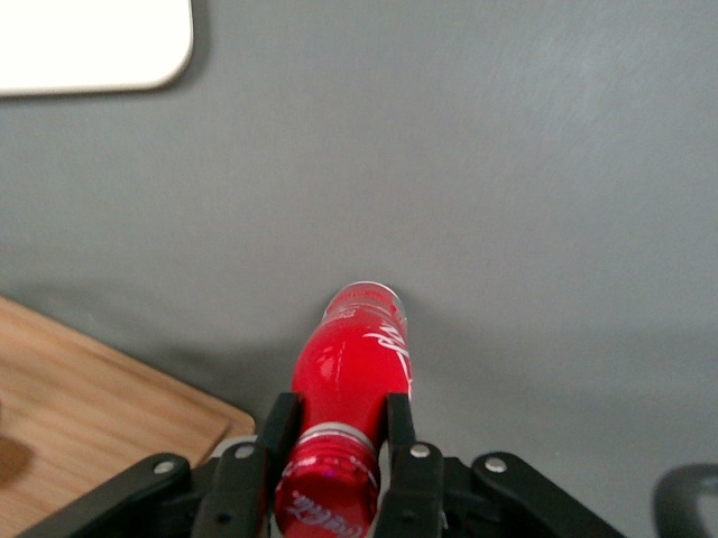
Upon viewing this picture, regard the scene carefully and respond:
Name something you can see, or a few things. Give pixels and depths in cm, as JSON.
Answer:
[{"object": "tray", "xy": [90, 44], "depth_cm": 28.5}, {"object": "bottle", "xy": [352, 353], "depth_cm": 16.9}]

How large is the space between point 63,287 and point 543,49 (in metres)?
0.37

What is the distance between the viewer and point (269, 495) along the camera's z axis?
0.11 meters

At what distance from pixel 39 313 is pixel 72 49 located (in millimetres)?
186

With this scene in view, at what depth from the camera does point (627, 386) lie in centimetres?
30.7

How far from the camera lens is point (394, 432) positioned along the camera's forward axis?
0.391ft

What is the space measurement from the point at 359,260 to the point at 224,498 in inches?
8.72

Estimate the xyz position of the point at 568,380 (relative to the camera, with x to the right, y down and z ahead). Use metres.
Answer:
(0.146, 0.080, 0.308)

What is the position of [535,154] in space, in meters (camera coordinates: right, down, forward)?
(0.115, -0.077, 0.288)

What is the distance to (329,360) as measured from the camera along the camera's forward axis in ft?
0.54

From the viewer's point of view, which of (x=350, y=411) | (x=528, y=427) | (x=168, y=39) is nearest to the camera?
(x=350, y=411)

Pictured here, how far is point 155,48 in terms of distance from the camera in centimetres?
28.3

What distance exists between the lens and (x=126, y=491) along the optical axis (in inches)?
3.68

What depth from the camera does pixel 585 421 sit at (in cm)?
31.2

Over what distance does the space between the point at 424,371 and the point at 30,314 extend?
0.27 metres

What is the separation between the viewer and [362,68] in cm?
28.4

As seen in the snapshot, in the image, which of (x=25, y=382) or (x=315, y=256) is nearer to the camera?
(x=25, y=382)

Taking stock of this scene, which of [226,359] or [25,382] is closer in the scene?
[25,382]
